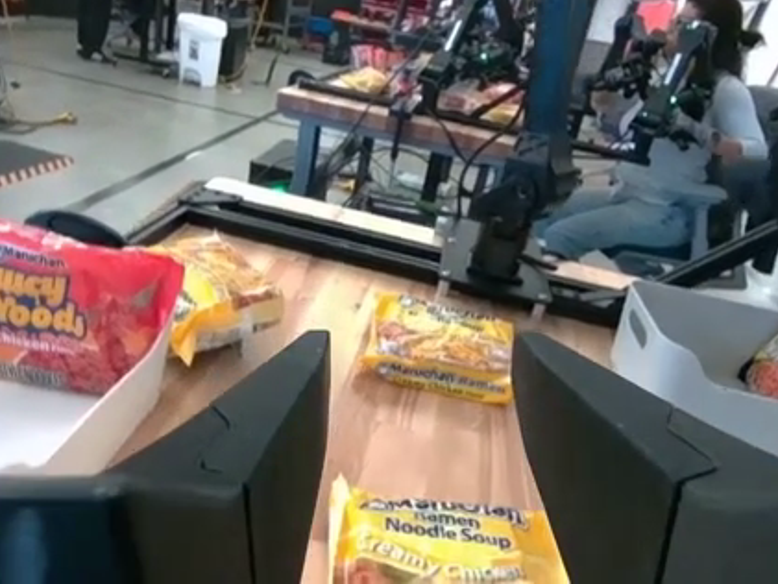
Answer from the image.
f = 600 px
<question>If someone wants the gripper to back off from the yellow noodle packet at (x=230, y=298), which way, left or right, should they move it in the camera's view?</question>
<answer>Right</answer>
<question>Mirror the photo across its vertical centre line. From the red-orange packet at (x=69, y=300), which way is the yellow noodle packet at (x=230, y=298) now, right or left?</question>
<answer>Left</answer>
